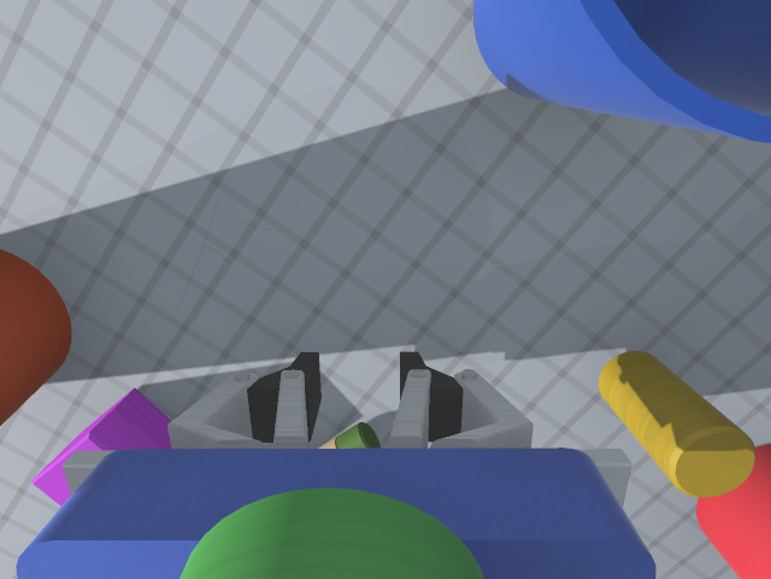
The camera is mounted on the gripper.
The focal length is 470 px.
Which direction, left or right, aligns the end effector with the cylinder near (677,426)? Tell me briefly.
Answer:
Pretty sure it's right.
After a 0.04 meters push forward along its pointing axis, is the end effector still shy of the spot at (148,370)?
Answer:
no
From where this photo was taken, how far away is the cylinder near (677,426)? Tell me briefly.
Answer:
0.139 meters.
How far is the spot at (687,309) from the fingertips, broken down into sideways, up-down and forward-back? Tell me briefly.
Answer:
That's 0.120 meters right, 0.018 meters up and 0.018 meters forward.
